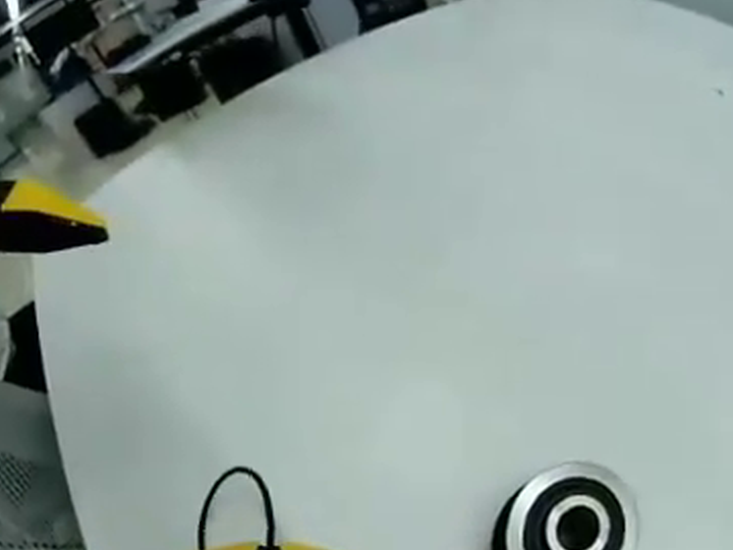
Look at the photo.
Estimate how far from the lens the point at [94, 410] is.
Around 18.1 centimeters.
